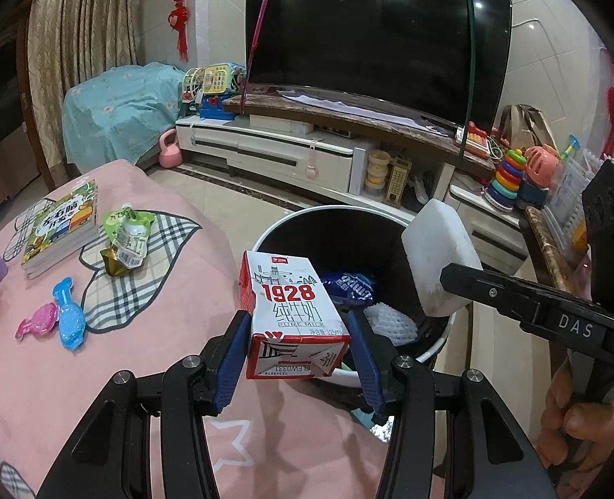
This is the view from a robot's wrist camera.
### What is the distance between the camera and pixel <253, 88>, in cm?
About 116.0 cm.

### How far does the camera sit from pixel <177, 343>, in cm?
About 18.4 cm.

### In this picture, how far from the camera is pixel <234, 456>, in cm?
About 12.3 cm.

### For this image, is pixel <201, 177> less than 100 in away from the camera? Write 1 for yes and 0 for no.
1

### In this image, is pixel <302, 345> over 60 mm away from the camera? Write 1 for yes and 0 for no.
1

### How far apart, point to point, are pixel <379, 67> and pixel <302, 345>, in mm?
About 1111 mm.

